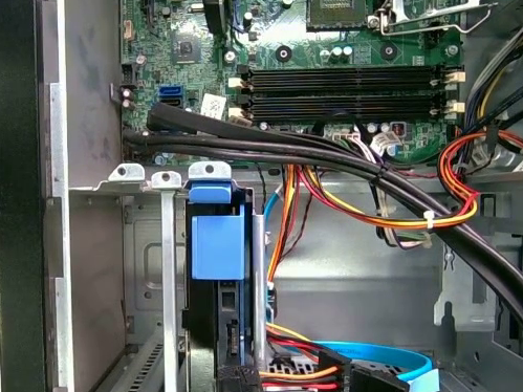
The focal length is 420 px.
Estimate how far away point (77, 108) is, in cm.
23.7
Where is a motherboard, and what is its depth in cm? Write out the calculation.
Pixel: (268, 46)
Edge pixels: (121, 58), (460, 63)
Size in pixels = sqrt((460 - 121)^2 + (63 - 58)^2) = 339 px
Actual size ≈ 24.4 cm
Distance from the camera = focal length * actual size / size in pixels = 420 * 24.4 / 339 = 30.2 cm
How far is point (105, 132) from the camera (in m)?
0.284
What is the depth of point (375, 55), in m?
0.295
